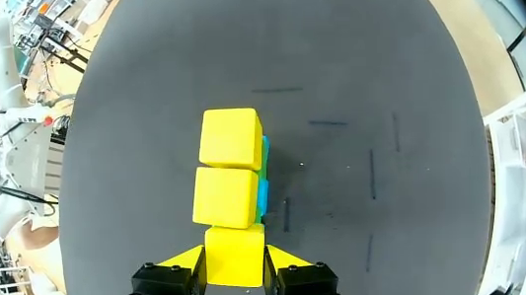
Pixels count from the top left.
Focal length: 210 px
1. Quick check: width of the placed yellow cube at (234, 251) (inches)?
1.1 in
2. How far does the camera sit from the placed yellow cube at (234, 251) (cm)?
9.5 cm
